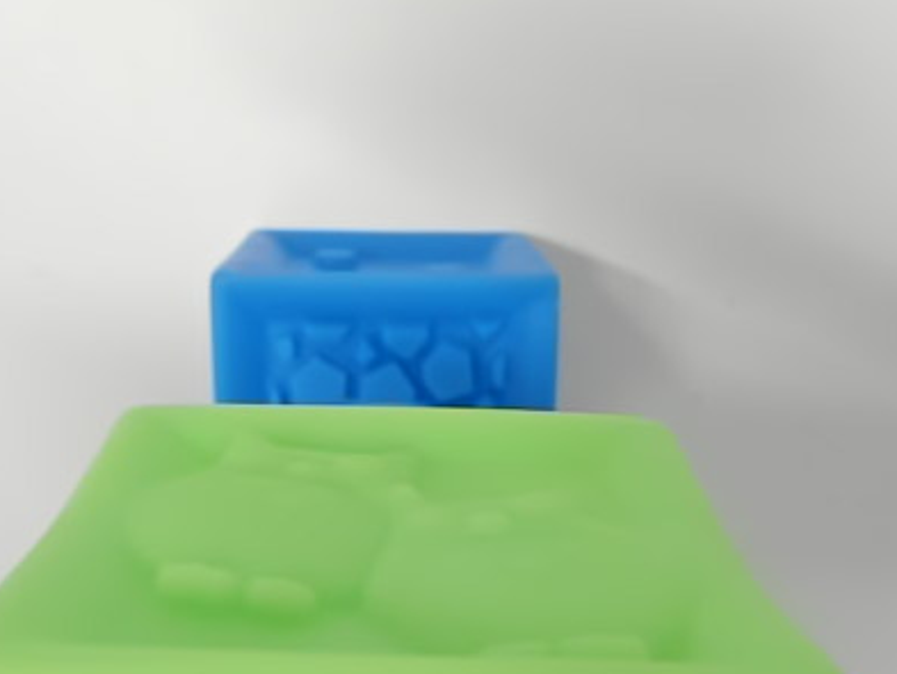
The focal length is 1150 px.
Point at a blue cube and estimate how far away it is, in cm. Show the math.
Pixel: (389, 321)
Opposite edges: (210, 315), (559, 322)
Size in the image = sqrt((559 - 210)^2 + (322 - 315)^2) = 349 px
Real size: about 5.4 cm
Depth = focal length * real size / size in the image = 1150 * 5.4 / 349 = 17.8 cm
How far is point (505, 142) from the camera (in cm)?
22.3
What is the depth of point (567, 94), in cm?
22.0
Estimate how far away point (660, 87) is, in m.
0.220
